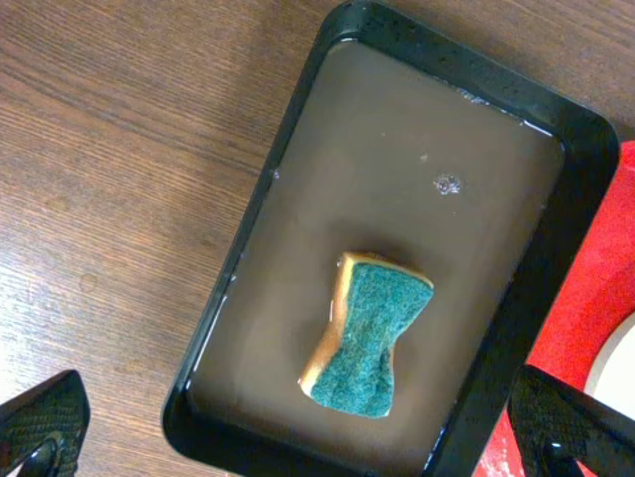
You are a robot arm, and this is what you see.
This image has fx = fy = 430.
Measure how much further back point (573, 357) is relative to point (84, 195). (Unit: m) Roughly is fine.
0.05 metres
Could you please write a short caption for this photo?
A teal and yellow sponge rests in a black tray of murky liquid on a wooden surface.
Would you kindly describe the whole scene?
A black rectangular tray holding cloudy, brownish liquid sits on a brown wood-grain surface, with a sponge and a few bubbles in it. To the right is something red with part of a white, round-edged object on it. Dark gripper fingers show at the lower left and lower right edges of the photo.
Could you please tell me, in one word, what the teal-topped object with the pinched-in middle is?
Sponge
